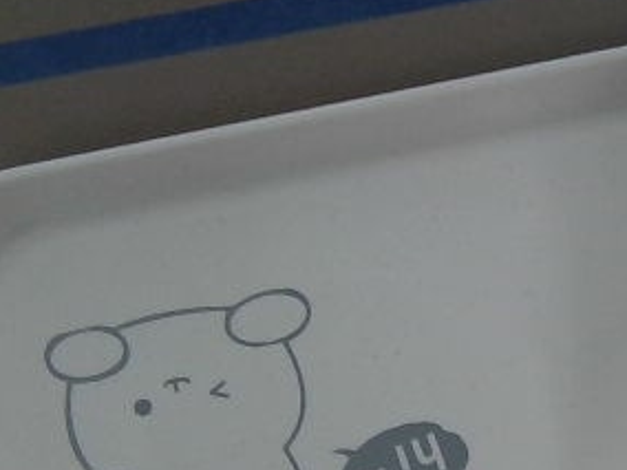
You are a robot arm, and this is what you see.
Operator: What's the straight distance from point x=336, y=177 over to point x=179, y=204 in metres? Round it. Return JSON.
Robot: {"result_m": 0.04}
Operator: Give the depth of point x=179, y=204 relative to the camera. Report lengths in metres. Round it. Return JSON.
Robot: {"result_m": 0.24}
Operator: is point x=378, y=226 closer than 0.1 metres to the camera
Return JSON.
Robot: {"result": false}
